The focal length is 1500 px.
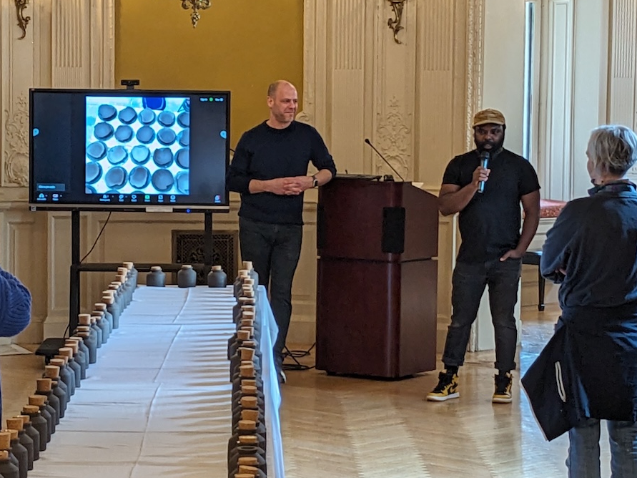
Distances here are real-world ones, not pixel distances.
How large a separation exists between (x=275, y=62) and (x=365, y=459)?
13.6ft

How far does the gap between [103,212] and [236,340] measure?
6014mm

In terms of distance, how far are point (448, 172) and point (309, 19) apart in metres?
1.98

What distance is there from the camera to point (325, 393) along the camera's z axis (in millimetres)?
8757

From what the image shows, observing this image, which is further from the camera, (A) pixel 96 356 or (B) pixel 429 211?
(B) pixel 429 211

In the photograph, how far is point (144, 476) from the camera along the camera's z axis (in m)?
3.13

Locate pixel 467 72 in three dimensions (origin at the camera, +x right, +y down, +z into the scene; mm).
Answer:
(999, -1119, 10186)

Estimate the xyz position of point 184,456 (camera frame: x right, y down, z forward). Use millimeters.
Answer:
(-297, 484, 3317)

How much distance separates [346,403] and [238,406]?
199 inches

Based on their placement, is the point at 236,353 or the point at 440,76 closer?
the point at 236,353

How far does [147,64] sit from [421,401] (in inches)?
133

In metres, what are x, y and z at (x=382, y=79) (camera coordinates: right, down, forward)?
(0.43, -1.09, 10.29)

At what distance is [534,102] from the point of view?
14541 mm

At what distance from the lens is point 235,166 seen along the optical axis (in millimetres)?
9088

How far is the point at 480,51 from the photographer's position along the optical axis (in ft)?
33.5

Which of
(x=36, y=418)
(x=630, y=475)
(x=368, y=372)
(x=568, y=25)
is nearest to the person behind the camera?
(x=36, y=418)

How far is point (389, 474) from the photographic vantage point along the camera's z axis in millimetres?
6808

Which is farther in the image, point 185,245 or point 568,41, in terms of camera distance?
point 568,41

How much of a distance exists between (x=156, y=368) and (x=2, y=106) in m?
6.01

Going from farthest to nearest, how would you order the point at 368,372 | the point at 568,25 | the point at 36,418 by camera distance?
the point at 568,25
the point at 368,372
the point at 36,418

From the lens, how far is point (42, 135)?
9408 millimetres

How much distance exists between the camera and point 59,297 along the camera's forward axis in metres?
10.3

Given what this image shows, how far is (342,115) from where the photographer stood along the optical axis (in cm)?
1034
